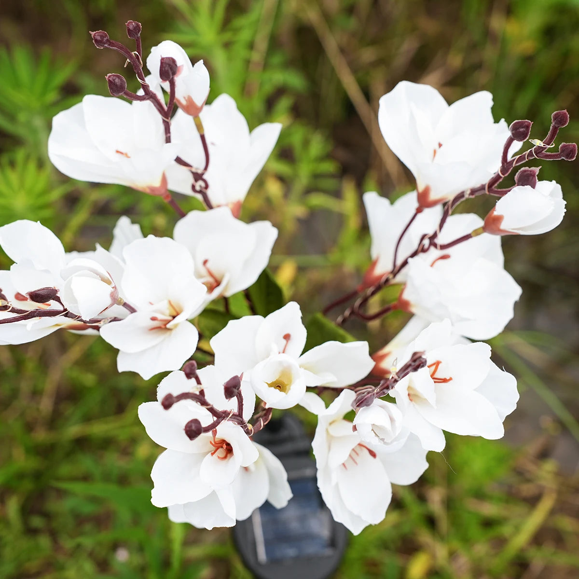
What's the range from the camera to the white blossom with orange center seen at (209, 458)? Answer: 46.3 centimetres.
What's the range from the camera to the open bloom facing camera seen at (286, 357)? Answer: 45.7 centimetres.
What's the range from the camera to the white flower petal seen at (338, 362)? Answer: 49.1 centimetres.
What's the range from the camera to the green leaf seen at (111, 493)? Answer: 73.2 centimetres.
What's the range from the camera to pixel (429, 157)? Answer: 52.2 centimetres.
